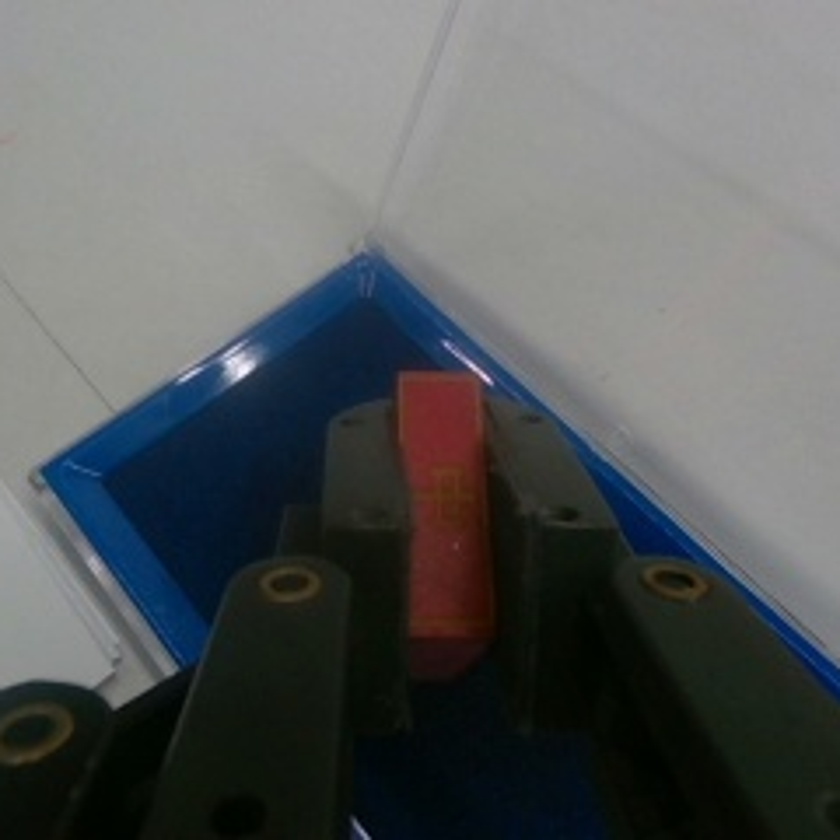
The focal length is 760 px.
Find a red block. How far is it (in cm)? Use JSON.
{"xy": [446, 526], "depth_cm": 9.1}
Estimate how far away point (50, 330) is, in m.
0.177
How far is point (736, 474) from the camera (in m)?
0.160
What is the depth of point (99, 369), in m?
0.172
